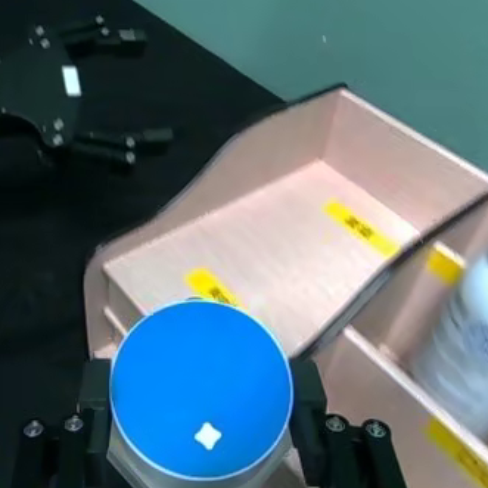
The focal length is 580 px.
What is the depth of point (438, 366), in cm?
23.7
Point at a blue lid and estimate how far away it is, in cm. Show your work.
Position in the image: (201, 375)
Edges: (111, 390), (292, 390)
Span in the image = 292 − 111 = 181 px
Actual span ≈ 4.6 cm
Distance from the camera = focal length × actual span / span in the image = 580 × 4.6 / 181 = 14.7 cm
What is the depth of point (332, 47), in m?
0.53
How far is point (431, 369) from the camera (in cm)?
24.2
